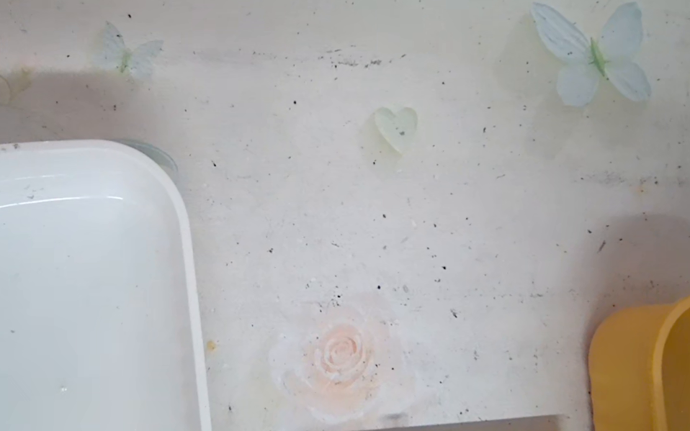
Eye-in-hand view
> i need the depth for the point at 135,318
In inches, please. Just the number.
11.2
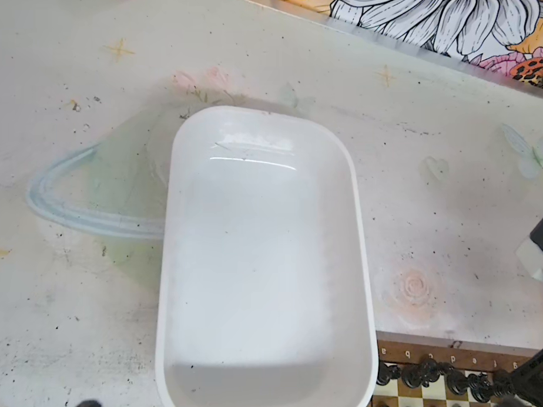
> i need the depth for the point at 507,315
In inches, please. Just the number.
17.0
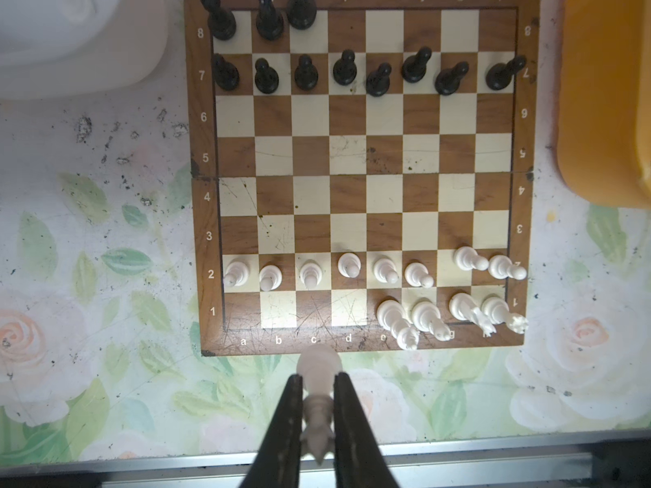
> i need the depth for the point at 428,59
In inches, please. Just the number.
6.6
